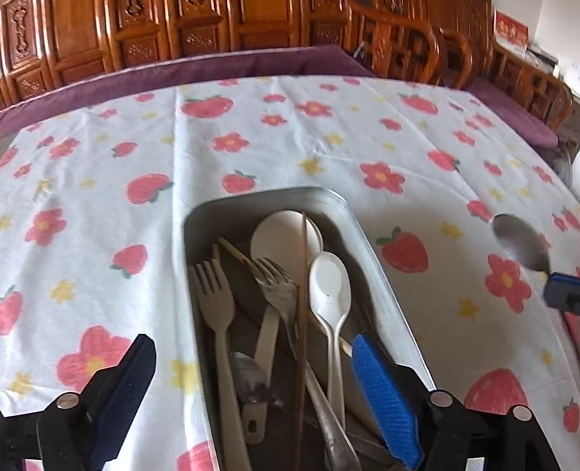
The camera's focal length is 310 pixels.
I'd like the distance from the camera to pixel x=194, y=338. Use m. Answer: Around 0.154 meters.
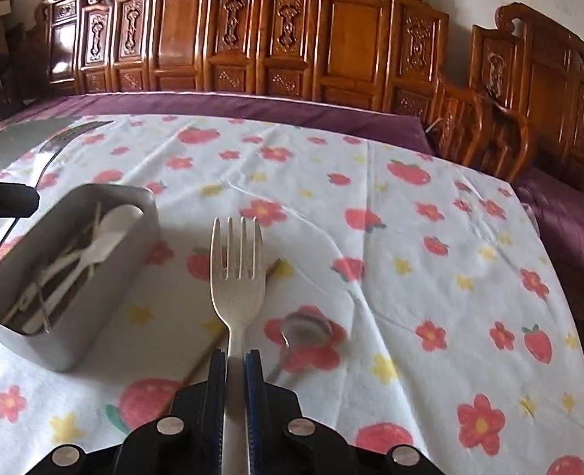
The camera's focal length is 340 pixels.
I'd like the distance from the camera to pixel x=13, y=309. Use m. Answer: Around 0.252 meters.
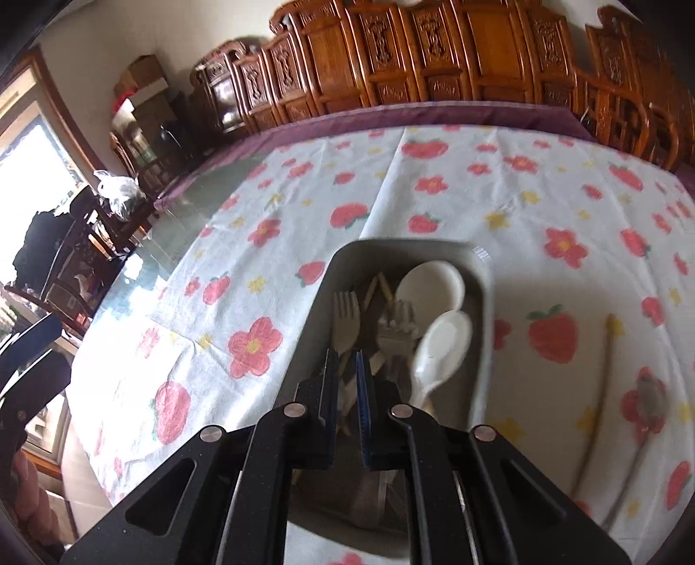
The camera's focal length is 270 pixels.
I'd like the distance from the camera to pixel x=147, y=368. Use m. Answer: Around 0.291 meters.
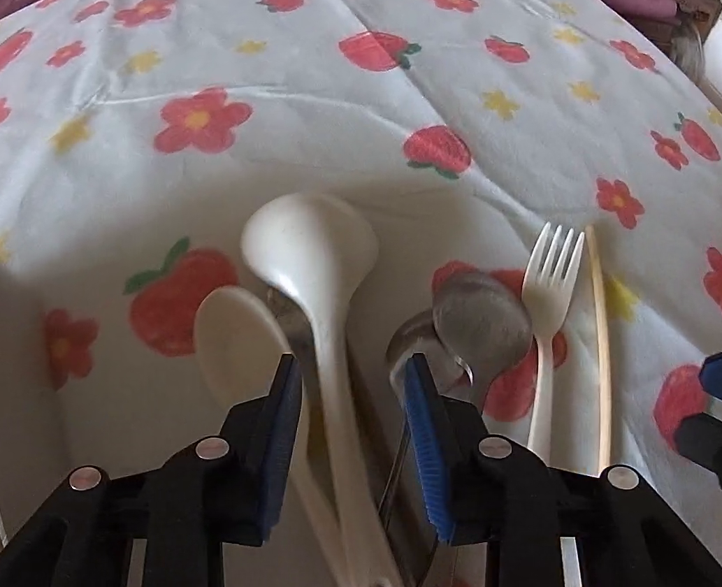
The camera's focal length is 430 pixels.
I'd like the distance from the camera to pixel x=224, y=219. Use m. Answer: Around 0.185 meters.
